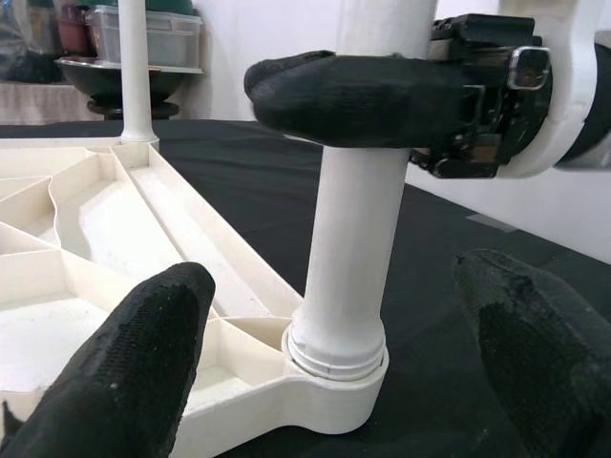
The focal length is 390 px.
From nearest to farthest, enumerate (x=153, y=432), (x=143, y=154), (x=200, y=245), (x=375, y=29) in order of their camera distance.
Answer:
1. (x=153, y=432)
2. (x=375, y=29)
3. (x=200, y=245)
4. (x=143, y=154)

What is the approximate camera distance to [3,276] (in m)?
0.25

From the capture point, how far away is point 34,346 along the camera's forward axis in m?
0.22

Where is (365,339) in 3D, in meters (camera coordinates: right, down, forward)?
(0.027, 0.056, 0.188)

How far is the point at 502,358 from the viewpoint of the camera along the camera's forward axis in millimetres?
77

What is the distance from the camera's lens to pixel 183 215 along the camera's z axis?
40.3 cm

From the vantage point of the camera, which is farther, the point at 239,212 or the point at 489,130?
the point at 239,212

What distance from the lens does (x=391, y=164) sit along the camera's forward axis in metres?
0.15

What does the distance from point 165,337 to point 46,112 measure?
147.3 cm

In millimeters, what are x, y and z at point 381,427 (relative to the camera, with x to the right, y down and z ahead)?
(37, 106, 200)

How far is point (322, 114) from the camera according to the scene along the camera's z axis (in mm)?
114

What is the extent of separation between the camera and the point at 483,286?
84mm

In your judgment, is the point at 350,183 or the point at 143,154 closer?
the point at 350,183

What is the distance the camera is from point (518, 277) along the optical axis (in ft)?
0.25

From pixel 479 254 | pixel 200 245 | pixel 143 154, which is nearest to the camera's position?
pixel 479 254

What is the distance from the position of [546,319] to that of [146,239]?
1.056 feet

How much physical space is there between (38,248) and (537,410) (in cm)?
31.4

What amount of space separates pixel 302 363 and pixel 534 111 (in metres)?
0.14

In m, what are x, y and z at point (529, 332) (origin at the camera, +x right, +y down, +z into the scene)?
(0.040, 0.020, 0.070)

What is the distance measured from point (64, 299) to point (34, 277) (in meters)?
0.02

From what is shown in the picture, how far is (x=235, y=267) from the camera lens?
12.02 inches

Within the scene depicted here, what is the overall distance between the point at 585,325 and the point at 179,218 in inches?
14.65
